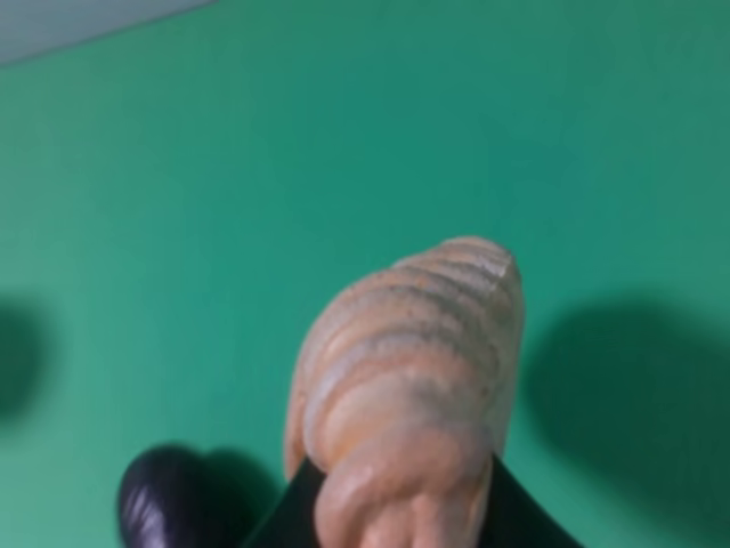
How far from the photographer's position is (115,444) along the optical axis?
0.347m

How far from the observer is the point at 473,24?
33.8 cm

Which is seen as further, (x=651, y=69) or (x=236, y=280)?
(x=236, y=280)

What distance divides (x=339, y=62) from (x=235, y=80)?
0.063 m

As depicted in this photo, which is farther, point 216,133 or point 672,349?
point 216,133

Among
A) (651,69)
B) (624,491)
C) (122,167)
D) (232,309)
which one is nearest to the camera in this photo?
(624,491)

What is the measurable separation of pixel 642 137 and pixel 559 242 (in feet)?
0.181

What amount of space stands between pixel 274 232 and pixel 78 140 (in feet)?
0.510

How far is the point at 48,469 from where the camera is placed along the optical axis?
1.177ft

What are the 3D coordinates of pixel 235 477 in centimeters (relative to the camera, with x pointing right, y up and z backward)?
(-5.9, -9.1, -31.8)

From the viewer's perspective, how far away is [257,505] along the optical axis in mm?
305

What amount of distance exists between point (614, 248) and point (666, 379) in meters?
0.055

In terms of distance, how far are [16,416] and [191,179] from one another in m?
0.157

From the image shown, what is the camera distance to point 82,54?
43.7 centimetres

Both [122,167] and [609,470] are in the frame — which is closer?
[609,470]

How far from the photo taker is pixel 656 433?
25.8cm

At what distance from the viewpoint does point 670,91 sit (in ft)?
0.958

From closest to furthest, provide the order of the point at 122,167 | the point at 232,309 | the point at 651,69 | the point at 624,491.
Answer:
the point at 624,491, the point at 651,69, the point at 232,309, the point at 122,167

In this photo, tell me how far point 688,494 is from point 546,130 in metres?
0.157

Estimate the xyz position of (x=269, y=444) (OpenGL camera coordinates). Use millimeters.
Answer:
(-44, -76, -316)

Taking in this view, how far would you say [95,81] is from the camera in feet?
1.401

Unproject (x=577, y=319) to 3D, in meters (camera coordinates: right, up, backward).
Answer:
(0.085, -0.017, -0.280)

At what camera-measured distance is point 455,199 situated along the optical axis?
31.5 centimetres
